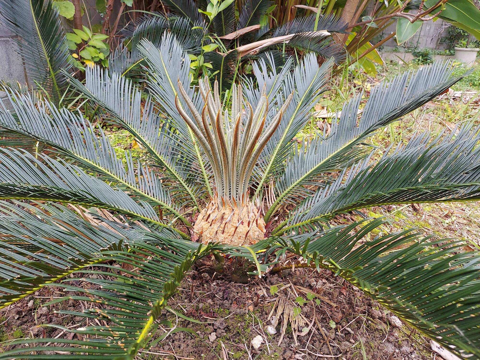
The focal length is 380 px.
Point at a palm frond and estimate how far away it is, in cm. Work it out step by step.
Location: (358, 131)
Edge pixels: (266, 215), (447, 62)
Span in the image = √((447 − 266)² + (215 − 62)²) = 237 px
Physical span ≈ 61.8 cm
Distance from the camera = focal length × physical span ÷ span in the image = 380 × 61.8 ÷ 237 = 99.1 cm
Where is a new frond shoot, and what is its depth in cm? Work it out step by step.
Location: (230, 160)
Edge pixels: (232, 85), (232, 243)
Span in the image = 243 − 85 = 158 px
Physical span ≈ 38.1 cm
Distance from the camera = focal length × physical span ÷ span in the image = 380 × 38.1 ÷ 158 = 91.6 cm
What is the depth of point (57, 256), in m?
0.662
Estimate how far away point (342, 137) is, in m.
0.995
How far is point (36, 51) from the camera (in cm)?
141.7
